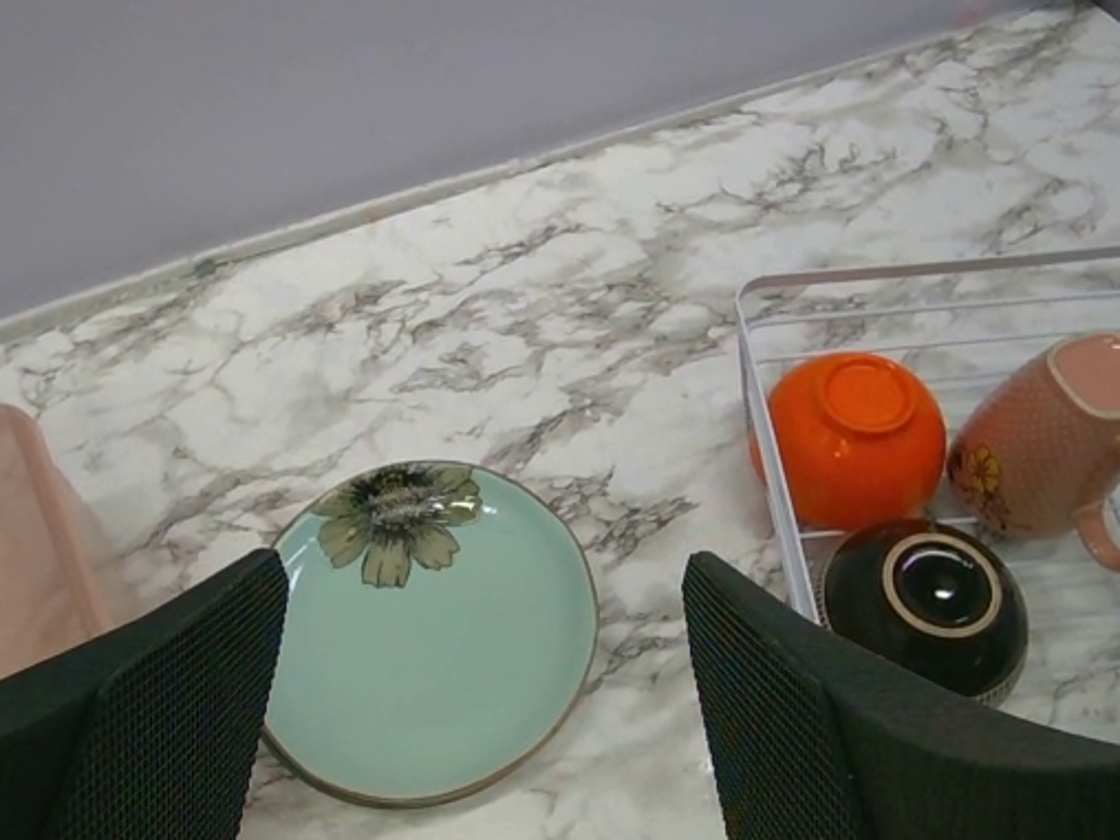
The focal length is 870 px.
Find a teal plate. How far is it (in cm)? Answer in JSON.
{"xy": [442, 600], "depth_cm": 49.8}
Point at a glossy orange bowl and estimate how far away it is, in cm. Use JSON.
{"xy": [858, 424], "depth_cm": 46.1}
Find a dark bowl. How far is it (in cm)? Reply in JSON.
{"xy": [913, 589], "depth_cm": 40.6}
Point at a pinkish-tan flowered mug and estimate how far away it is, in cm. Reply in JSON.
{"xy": [1039, 457], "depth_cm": 42.9}
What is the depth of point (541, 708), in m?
0.453
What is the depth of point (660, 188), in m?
0.680
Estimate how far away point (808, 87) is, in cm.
73.2
